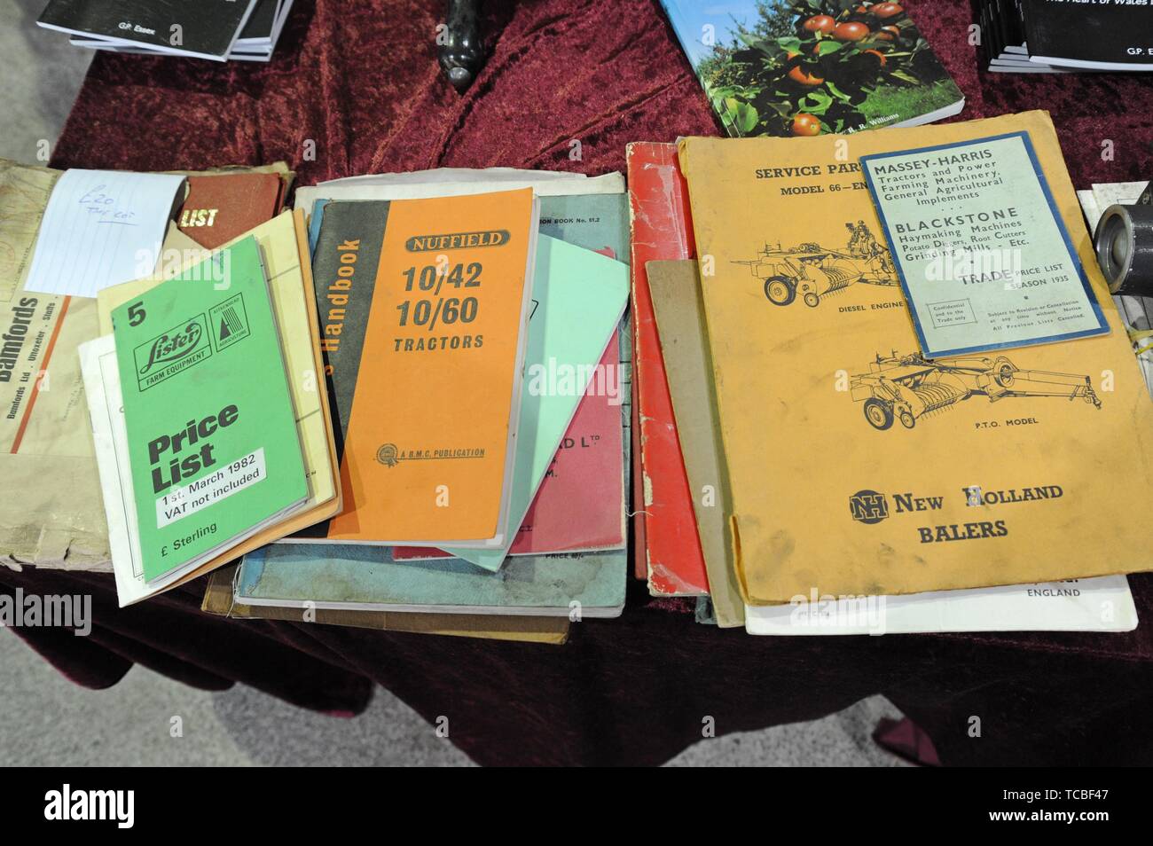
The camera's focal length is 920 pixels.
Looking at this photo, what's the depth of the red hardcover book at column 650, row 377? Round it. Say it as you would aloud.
fifty-three centimetres
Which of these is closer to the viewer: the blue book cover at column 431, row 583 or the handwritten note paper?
the blue book cover
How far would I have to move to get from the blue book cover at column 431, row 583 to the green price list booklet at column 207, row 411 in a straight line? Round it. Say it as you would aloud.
sixteen centimetres
